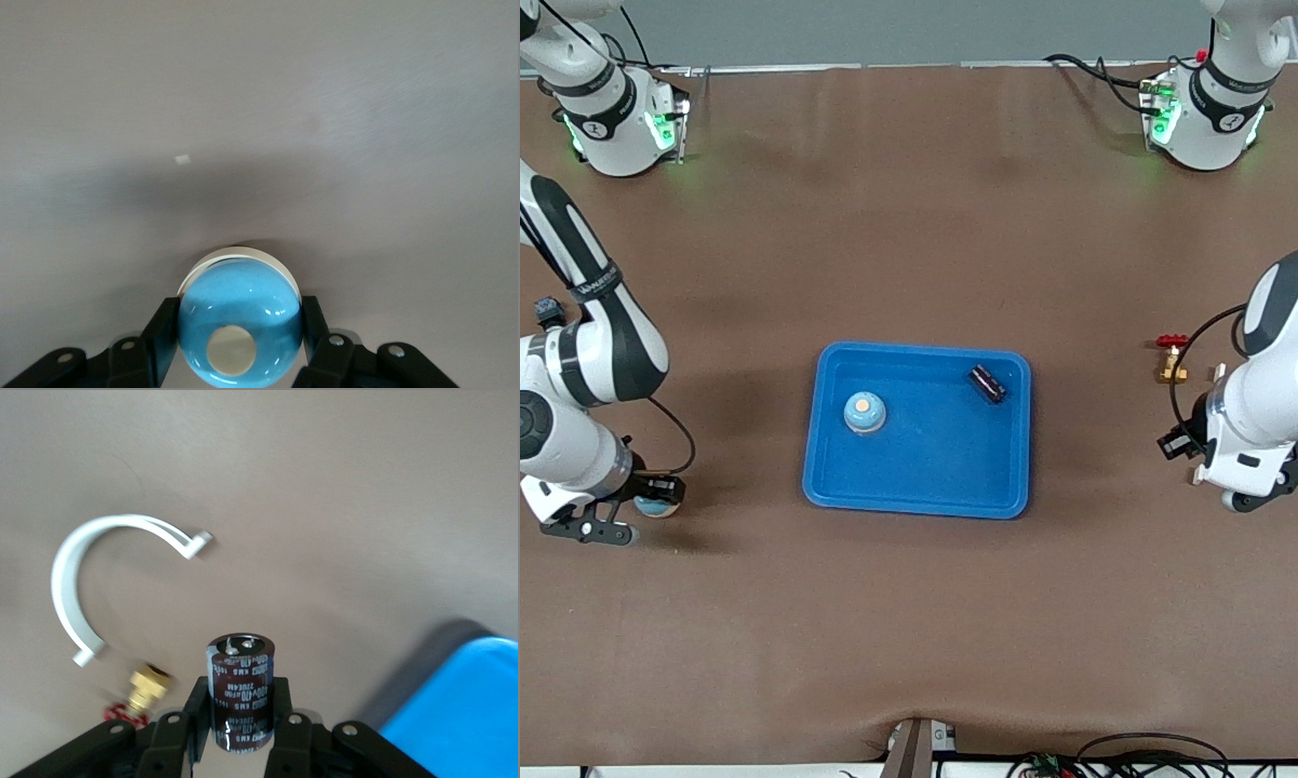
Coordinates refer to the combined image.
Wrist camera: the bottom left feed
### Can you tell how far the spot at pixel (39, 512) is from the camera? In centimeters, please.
I'd say 31.4 centimeters.

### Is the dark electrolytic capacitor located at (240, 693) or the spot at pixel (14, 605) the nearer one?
The closer one is the dark electrolytic capacitor located at (240, 693).

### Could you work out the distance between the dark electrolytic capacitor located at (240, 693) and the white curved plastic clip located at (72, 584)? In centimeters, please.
~28.0 centimeters

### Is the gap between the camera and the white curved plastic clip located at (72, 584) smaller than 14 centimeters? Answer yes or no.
no

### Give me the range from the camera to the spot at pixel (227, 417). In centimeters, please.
It's about 27.7 centimeters away.

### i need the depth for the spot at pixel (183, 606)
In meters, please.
I'd estimate 0.329 meters.

